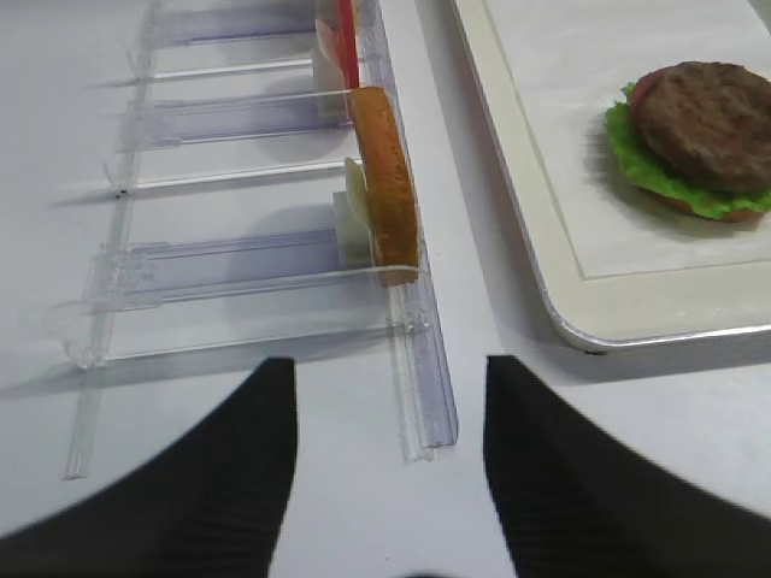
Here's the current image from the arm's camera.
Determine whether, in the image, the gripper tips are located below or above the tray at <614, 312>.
below
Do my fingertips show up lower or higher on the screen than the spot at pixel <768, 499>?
higher
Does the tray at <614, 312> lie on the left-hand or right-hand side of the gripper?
right
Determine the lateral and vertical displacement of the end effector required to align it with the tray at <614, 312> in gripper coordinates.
122 mm to the right, 70 mm down
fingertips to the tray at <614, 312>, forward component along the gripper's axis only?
178 mm
